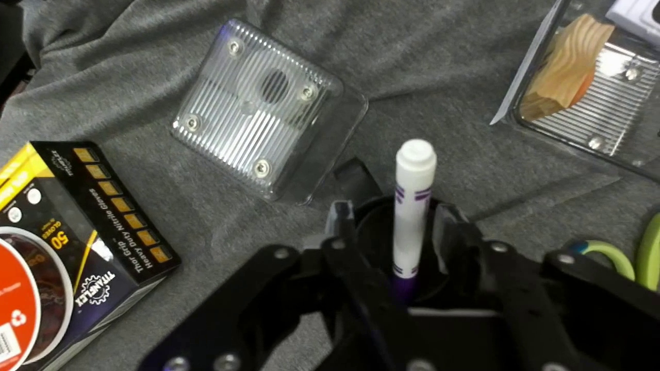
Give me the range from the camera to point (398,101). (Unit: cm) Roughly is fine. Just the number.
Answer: 29
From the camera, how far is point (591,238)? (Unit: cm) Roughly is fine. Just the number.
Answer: 27
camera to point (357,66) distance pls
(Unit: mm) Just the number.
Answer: 289
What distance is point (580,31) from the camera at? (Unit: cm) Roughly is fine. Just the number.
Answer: 21
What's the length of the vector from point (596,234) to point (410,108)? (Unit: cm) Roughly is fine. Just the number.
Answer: 16
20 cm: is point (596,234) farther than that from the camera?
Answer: yes
